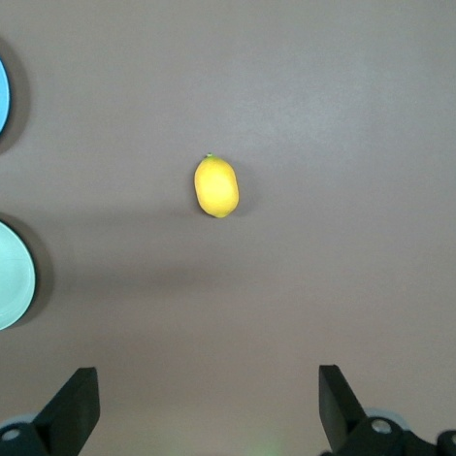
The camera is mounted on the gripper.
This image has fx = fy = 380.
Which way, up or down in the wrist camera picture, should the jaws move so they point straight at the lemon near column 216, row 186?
Up.
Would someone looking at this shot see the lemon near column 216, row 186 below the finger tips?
No.
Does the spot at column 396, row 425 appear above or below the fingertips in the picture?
Below.
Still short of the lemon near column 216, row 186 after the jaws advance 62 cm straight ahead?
No.
